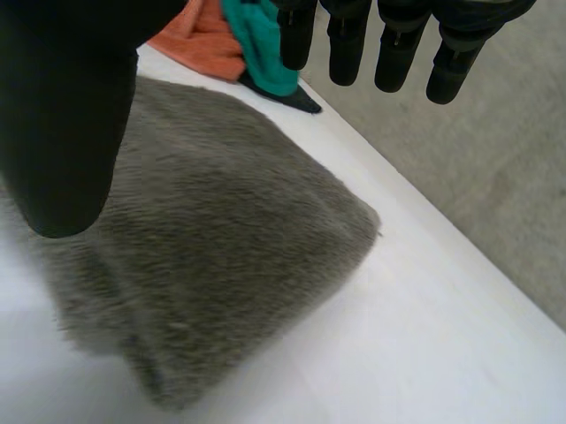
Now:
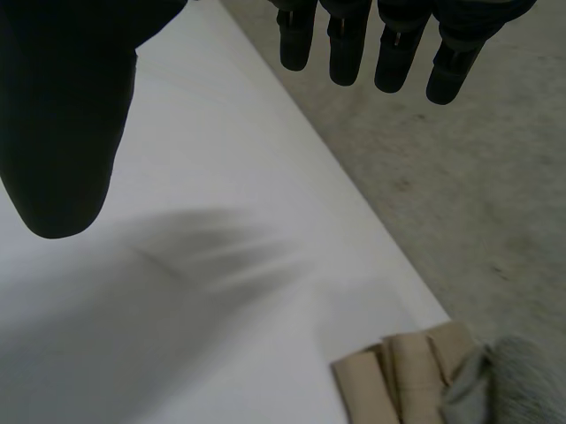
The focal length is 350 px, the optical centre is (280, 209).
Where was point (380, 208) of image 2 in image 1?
[554, 309]
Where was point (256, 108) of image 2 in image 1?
[407, 224]
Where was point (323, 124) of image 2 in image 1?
[460, 215]
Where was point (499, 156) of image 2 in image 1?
out of view
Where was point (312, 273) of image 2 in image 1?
out of view
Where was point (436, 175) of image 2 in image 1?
out of view
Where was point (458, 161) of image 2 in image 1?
out of view
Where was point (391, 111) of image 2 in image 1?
[549, 198]
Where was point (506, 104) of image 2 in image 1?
out of view
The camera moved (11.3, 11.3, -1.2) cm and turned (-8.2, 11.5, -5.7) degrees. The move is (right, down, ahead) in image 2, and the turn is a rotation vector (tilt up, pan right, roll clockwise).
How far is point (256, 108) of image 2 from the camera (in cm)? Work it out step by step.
Same point in image 1: (407, 224)
Lens distortion: small
With the camera's turn undone = (407, 224) rotated by (8.2, -11.5, 5.7) degrees = (333, 183)
Parallax in x = 333 - 256 = 77 px
Pixels from centre = 333 - 280 = 53 px
Depth = (focal length * move right - pixels from centre * move ahead) / parallax = (350 * 11.3 - 53 * (-1.2)) / 77 = (3955 - (-63.6)) / 77 = 4018.6 / 77 = 52.2 cm
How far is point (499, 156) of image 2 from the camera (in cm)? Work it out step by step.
Same point in image 1: out of view, so can't triangulate
Estimated depth: about 54.9 cm
